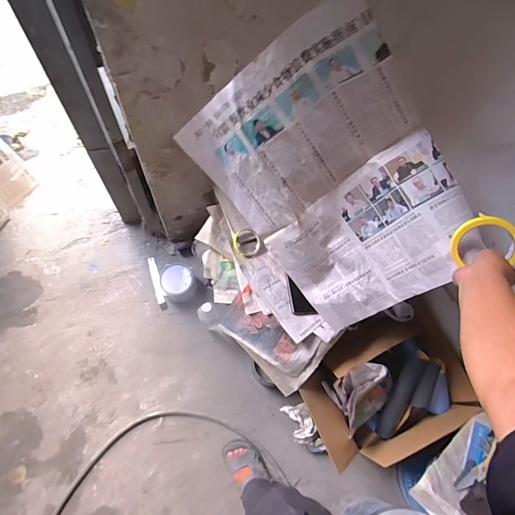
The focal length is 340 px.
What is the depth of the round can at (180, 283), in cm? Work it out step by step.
Edges: (178, 263), (178, 303)
Real span ≈ 15.9 cm
Apparent span = 303 - 263 = 40 px
Depth = focal length · real span / apparent span = 340 · 15.9 / 40 = 135.2 cm
